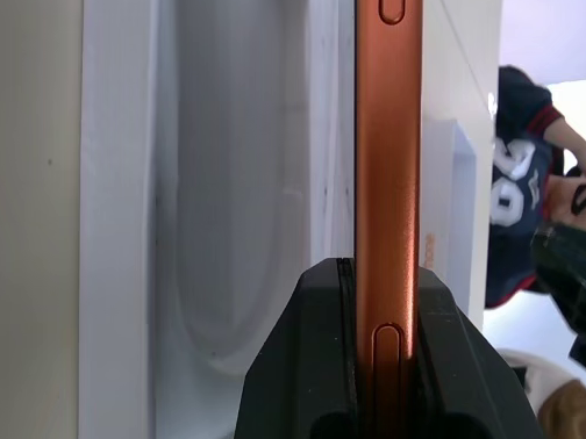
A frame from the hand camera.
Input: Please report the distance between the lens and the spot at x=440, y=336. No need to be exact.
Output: 0.07 metres
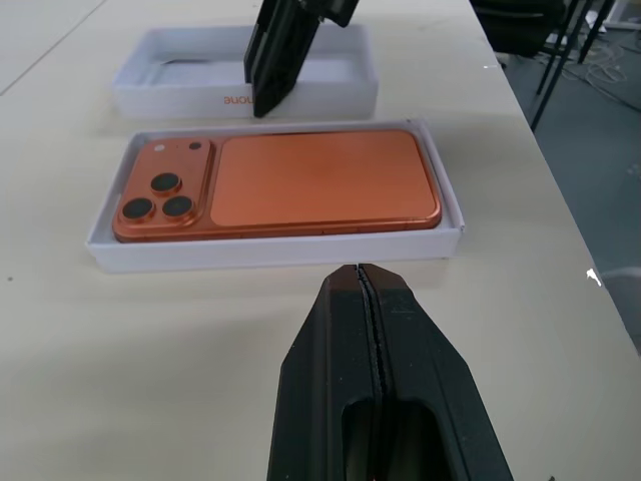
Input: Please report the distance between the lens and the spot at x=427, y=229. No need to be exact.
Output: 0.19 metres
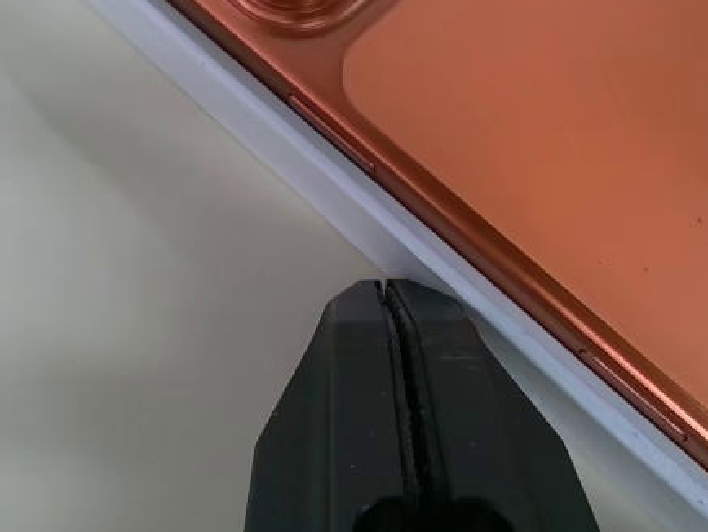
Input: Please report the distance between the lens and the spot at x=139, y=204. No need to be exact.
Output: 0.11 metres
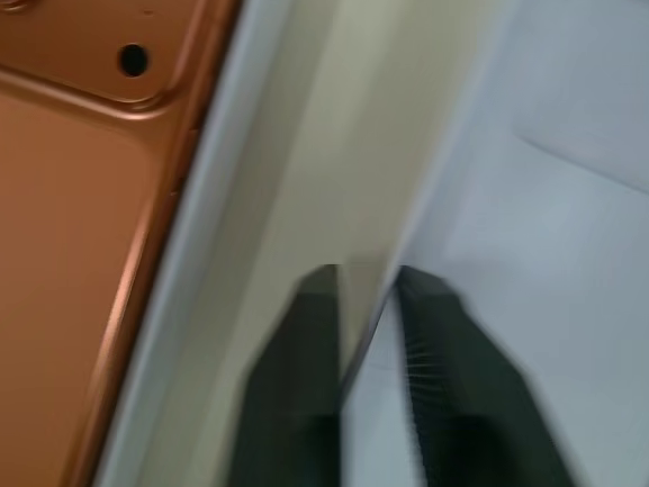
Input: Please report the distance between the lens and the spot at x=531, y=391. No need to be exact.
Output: 0.06 metres
